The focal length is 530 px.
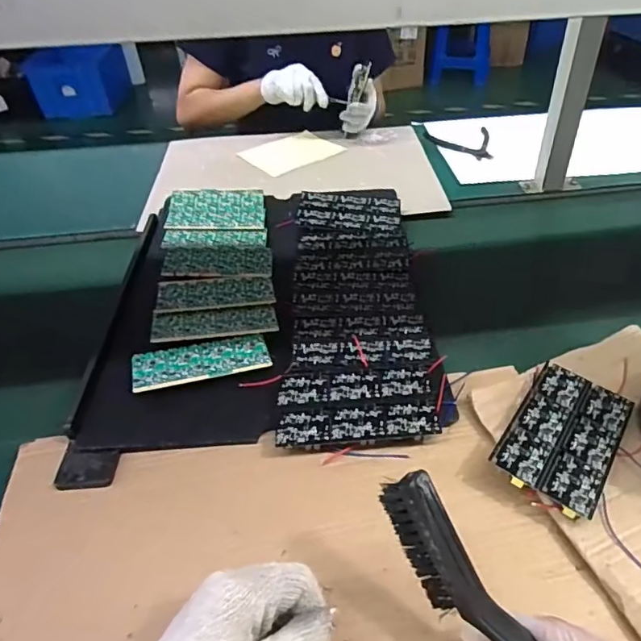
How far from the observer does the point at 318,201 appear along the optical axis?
82.6cm

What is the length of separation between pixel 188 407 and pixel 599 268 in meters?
0.69

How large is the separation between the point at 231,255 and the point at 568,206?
0.55 meters

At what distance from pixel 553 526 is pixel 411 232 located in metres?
0.49

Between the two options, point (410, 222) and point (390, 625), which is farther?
point (410, 222)

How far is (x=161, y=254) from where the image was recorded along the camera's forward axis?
0.73 m

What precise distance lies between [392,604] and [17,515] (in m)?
0.33

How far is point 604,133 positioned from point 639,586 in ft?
2.95

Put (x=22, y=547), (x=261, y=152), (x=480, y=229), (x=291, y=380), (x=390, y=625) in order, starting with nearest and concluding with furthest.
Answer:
1. (x=390, y=625)
2. (x=22, y=547)
3. (x=291, y=380)
4. (x=480, y=229)
5. (x=261, y=152)

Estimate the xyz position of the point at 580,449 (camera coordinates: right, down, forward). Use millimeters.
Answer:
(234, 116, 454)

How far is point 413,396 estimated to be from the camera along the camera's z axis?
1.696 feet

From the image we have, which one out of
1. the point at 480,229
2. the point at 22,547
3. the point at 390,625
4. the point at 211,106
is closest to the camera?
the point at 390,625

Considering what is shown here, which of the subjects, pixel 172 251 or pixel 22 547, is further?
pixel 172 251

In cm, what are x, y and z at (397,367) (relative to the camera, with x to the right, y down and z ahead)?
(8.2, 5.0, 55.3)

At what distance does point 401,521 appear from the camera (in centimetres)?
34.8

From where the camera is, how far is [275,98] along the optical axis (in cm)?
102.2

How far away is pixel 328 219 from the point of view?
2.593 ft

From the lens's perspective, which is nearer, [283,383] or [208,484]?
[208,484]

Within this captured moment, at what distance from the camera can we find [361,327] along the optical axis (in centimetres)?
61.4

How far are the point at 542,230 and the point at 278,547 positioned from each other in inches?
25.13

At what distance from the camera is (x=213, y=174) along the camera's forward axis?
0.97 m

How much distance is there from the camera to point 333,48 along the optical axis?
1.14 metres

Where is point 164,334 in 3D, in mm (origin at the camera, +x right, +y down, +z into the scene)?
(-171, 16, 603)
